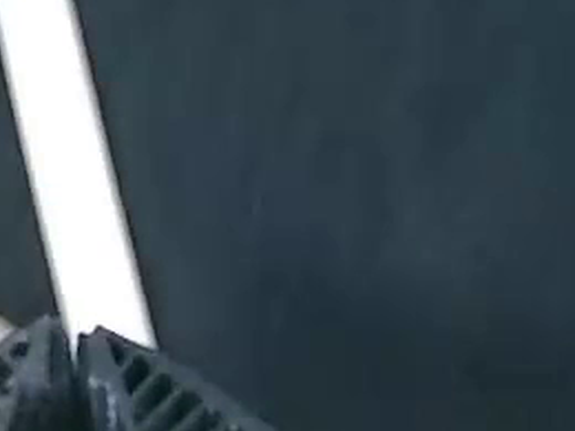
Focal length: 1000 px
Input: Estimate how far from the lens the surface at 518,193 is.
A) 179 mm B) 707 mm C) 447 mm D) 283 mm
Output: A) 179 mm
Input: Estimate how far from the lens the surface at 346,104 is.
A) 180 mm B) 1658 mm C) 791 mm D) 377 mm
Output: A) 180 mm
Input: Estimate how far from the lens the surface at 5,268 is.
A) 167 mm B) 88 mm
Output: A) 167 mm
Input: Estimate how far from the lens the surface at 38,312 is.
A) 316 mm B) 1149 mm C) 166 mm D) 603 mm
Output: C) 166 mm
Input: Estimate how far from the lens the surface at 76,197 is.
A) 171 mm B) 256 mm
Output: A) 171 mm
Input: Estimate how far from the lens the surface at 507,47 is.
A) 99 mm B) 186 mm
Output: B) 186 mm
